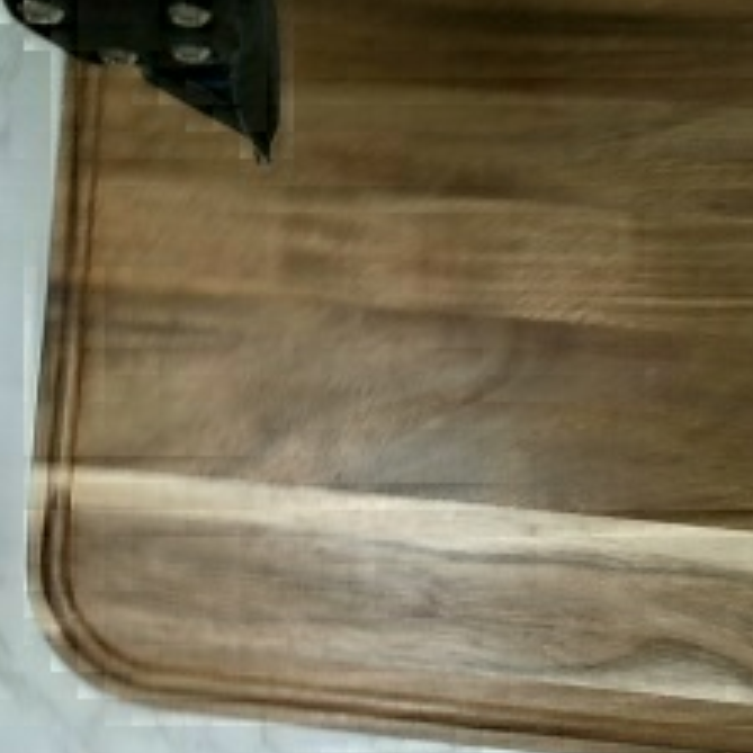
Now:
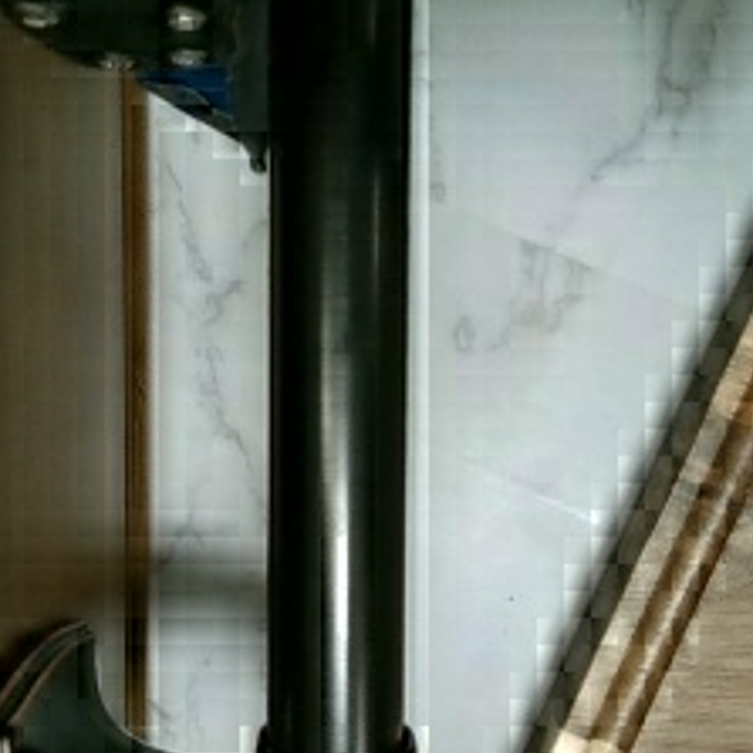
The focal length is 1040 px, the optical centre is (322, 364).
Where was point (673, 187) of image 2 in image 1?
[17, 177]
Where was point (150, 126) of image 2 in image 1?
out of view
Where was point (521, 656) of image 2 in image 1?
[21, 448]
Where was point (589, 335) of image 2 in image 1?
[0, 266]
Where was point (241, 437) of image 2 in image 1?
out of view
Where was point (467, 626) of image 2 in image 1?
out of view
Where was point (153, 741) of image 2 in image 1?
out of view
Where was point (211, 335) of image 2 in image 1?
out of view
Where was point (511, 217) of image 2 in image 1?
out of view
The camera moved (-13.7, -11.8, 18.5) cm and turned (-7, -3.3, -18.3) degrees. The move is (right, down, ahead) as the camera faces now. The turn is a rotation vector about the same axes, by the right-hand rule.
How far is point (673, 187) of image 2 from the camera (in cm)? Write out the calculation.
Same point in image 1: (17, 177)
Lens distortion: small
With the camera's turn undone = (17, 177) rotated by (7, 3.3, 18.3) degrees = (166, -32)
Shift in x = 166 - 673 = -507 px
Pixels from centre = 166 - 322 = -156 px
Depth = (focal length * move right - pixels from centre * move ahead) / shift = (1040 * (-13.7) - (-156) * 18.5) / (-507) = (-14248 - (-2886)) / (-507) = -11362 / (-507) = 22.4 cm
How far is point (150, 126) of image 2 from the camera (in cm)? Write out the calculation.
Same point in image 1: out of view, so can't triangulate
Depth ≈ 23.1 cm
